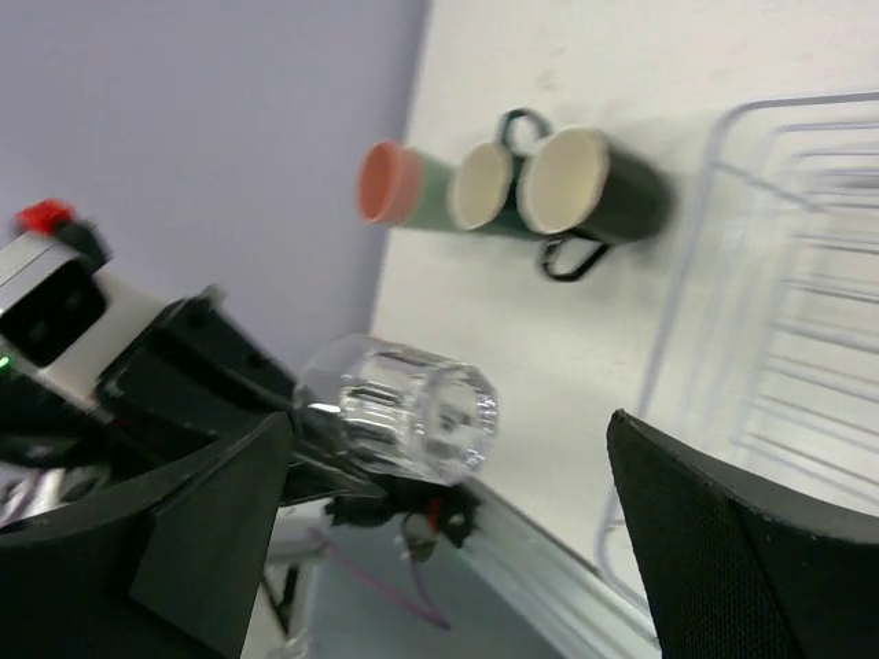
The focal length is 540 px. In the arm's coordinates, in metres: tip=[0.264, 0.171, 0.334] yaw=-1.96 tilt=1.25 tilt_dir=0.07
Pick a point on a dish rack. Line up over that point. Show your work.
Dish rack: pixel (764, 370)
Spot straight below the gripper: (860, 409)
Error right in the picture ≈ -0.056 m
Error up in the picture ≈ 0.029 m
Picture right, in the arm's axes = (cos(yaw), sin(yaw)) = (cos(-1.96), sin(-1.96)) = (-0.379, -0.925)
Picture up, in the arm's axes = (-sin(yaw), cos(yaw)) = (0.925, -0.379)
Move = error right * picture right + error up * picture up = -0.056 * (-0.379, -0.925) + 0.029 * (0.925, -0.379) = (0.048, 0.041) m
Target = tip + move = (0.264, 0.171) + (0.048, 0.041) = (0.312, 0.212) m
Distance to move = sqrt(0.048^2 + 0.041^2) = 0.063 m
Lined up already (within 0.02 m)? 0.063 >= 0.02, so no
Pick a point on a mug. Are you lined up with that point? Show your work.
Mug: pixel (486, 179)
Spot straight below the gripper: (860, 409)
Error right in the picture ≈ -0.237 m
Error up in the picture ≈ 0.212 m
Picture right, in the arm's axes = (cos(yaw), sin(yaw)) = (cos(-1.96), sin(-1.96)) = (-0.379, -0.925)
Picture up, in the arm's axes = (-sin(yaw), cos(yaw)) = (0.925, -0.379)
Move = error right * picture right + error up * picture up = -0.237 * (-0.379, -0.925) + 0.212 * (0.925, -0.379) = (0.286, 0.139) m
Target = tip + move = (0.264, 0.171) + (0.286, 0.139) = (0.550, 0.310) m
Distance to move = sqrt(0.286^2 + 0.139^2) = 0.318 m
Lined up (within 0.02 m)? 0.318 >= 0.02, so no
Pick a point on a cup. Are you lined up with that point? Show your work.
Cup: pixel (401, 181)
Spot straight below the gripper: (860, 409)
Error right in the picture ≈ -0.321 m
Error up in the picture ≈ 0.228 m
Picture right, in the arm's axes = (cos(yaw), sin(yaw)) = (cos(-1.96), sin(-1.96)) = (-0.379, -0.925)
Picture up, in the arm's axes = (-sin(yaw), cos(yaw)) = (0.925, -0.379)
Move = error right * picture right + error up * picture up = -0.321 * (-0.379, -0.925) + 0.228 * (0.925, -0.379) = (0.333, 0.211) m
Target = tip + move = (0.264, 0.171) + (0.333, 0.211) = (0.597, 0.382) m
Distance to move = sqrt(0.333^2 + 0.211^2) = 0.394 m
Lined up (within 0.02 m)? 0.394 >= 0.02, so no
